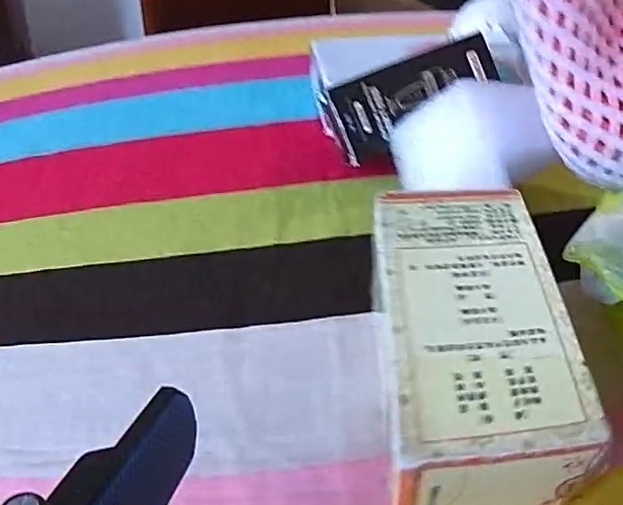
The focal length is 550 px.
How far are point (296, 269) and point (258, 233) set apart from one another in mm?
31

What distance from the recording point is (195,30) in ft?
1.531

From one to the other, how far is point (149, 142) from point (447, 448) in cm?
26.9

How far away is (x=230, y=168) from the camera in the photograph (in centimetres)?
29.4

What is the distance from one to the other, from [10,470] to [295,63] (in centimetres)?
32.8

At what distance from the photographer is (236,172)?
0.291 metres

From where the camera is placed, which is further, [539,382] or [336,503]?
[336,503]

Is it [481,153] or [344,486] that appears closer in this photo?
[344,486]

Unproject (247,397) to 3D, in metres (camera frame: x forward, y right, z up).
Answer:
(0.189, -0.024, -0.050)

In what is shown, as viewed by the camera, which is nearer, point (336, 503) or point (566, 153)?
point (336, 503)

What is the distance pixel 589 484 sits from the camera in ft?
0.488

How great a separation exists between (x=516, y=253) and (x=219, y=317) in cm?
11.8

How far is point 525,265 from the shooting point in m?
0.152

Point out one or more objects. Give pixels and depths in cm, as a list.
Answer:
- cream cardboard box [486,357]: 13.2 cm
- table [70,276]: 24.3 cm

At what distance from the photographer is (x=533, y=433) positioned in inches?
4.51

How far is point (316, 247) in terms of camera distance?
0.797ft

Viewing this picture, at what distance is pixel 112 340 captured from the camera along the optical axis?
21.3 cm

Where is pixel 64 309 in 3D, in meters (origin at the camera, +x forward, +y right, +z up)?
(0.227, -0.110, -0.025)
